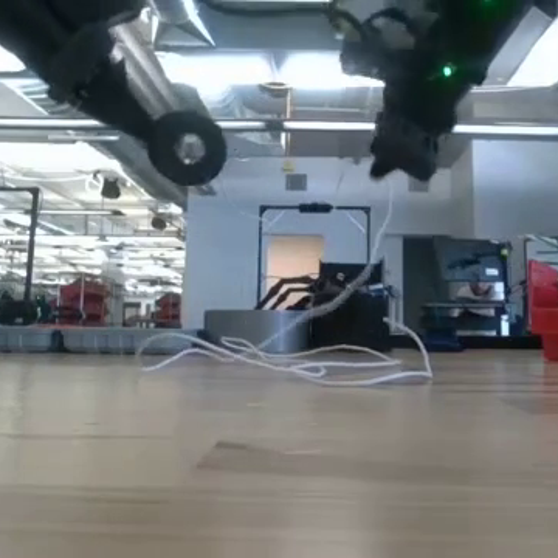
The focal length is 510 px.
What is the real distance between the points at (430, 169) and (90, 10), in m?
0.300
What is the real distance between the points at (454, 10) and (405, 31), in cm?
5.9
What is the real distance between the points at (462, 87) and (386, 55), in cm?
6.7
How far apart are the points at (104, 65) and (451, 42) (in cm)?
27.8
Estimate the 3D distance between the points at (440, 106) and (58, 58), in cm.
29.1
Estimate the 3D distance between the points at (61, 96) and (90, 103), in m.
0.062
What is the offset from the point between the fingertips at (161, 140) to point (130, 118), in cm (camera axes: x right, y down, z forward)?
-1.9, -1.2, -2.7
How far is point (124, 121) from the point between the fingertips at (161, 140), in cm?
3.9
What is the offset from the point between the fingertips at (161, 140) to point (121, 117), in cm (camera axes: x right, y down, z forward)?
-2.6, -1.2, -3.1
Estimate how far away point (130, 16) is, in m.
0.459
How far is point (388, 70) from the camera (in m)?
0.403
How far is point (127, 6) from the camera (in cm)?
41.9
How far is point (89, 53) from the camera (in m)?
0.358
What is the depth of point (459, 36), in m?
0.379
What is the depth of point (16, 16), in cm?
38.8
